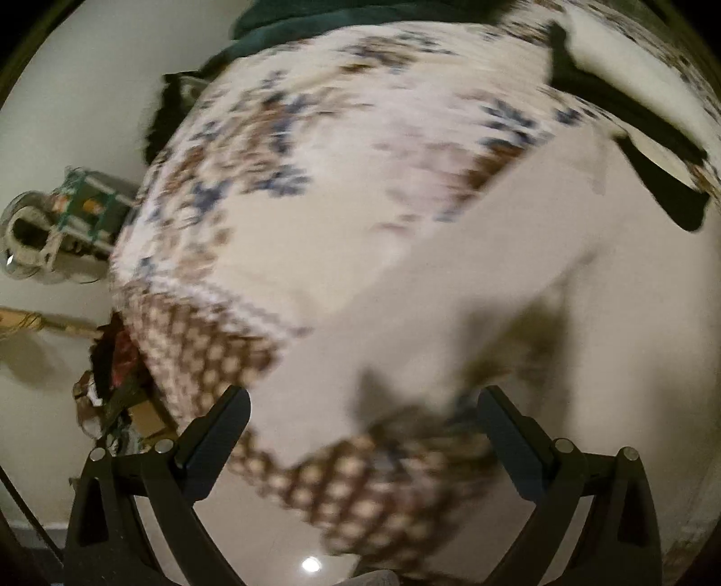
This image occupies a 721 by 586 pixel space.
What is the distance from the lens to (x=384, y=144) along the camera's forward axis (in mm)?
290

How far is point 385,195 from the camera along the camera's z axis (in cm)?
27.7

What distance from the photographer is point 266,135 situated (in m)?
0.379

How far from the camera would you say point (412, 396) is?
0.221 meters

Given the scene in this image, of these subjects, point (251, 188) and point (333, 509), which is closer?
point (333, 509)

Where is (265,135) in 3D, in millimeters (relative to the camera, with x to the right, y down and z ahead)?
(-162, -287, 381)

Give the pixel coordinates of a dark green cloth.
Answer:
(288, 22)

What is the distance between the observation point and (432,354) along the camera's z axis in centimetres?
22.5

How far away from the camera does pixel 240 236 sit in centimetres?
34.0

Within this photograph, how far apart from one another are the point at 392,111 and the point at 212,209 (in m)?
0.313

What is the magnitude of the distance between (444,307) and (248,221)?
0.278 meters

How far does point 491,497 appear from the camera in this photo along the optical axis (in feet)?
0.572

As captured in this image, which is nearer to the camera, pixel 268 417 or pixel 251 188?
pixel 268 417

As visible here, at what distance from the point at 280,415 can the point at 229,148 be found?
1.543ft

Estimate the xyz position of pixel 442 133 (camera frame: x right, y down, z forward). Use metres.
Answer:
(0.094, -0.202, 0.267)

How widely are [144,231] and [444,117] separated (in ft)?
2.140

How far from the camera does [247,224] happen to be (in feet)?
1.119

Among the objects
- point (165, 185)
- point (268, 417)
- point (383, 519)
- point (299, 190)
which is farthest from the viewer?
point (165, 185)
